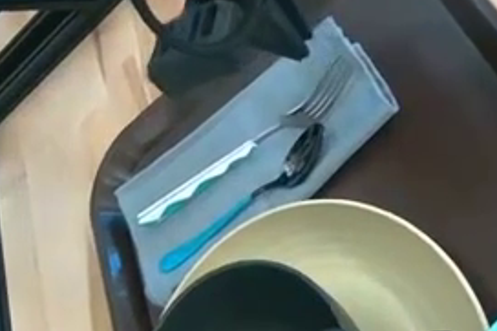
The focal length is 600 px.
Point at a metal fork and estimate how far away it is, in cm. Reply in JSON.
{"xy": [317, 99], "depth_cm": 43.8}
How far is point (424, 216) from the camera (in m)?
0.376
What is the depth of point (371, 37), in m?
0.438
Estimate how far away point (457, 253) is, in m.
0.357
